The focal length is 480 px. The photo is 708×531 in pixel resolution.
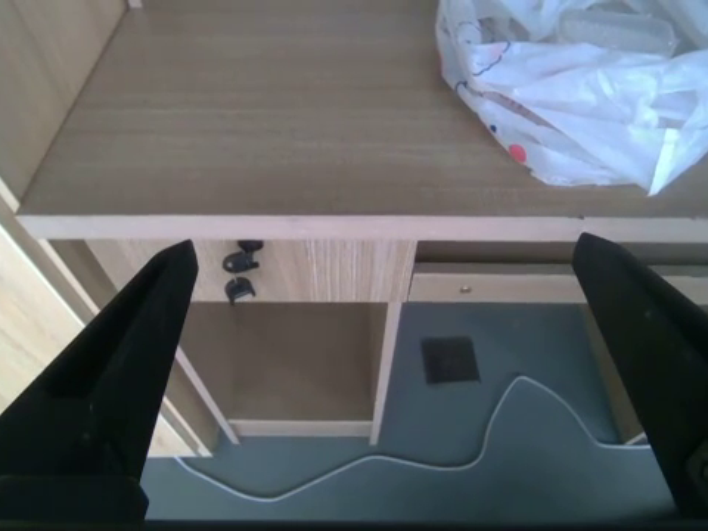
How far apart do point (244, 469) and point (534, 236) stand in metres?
0.76

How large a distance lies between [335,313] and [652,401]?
0.89 metres

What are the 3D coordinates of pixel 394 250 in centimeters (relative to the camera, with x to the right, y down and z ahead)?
(3.4, -1.3, 41.7)

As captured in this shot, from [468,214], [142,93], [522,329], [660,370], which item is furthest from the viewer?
[522,329]

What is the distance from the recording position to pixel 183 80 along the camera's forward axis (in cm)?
46.6

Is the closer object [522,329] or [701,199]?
[701,199]

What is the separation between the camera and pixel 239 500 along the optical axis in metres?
0.89

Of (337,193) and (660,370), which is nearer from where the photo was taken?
(660,370)

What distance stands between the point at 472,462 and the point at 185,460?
22.12 inches

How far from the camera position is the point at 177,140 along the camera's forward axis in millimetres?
413

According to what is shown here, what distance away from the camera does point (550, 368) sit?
3.511ft

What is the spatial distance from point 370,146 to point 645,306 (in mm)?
337

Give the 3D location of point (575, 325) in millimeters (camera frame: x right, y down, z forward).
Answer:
(511, 139, 1131)

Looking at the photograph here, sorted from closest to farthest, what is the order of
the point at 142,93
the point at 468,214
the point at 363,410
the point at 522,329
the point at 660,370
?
the point at 660,370 < the point at 468,214 < the point at 142,93 < the point at 363,410 < the point at 522,329

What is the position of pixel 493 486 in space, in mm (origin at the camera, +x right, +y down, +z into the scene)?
(266, 423, 926)

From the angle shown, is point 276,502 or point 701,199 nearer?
point 701,199

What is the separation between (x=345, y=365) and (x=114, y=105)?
0.61 m

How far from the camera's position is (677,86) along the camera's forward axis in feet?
1.08

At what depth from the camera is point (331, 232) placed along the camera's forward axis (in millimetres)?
374

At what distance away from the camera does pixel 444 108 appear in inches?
17.68

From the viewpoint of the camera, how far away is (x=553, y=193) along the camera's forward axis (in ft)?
1.27

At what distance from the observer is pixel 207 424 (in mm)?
852

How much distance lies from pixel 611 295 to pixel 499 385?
1.00 m
